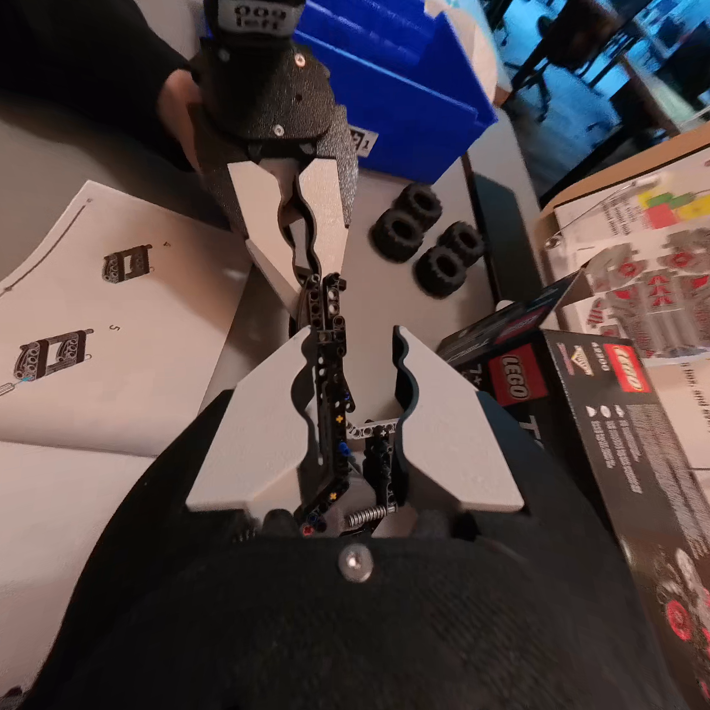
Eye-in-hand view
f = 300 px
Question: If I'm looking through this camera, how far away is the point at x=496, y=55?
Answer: ~66.9 cm

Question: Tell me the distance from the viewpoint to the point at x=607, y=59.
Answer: ~410.7 cm

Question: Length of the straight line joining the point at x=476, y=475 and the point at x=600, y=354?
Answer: ~15.7 cm

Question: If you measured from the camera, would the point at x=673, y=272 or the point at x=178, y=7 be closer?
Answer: the point at x=673, y=272

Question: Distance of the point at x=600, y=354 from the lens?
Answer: ~17.2 cm

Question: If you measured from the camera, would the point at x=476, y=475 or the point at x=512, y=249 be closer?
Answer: the point at x=476, y=475

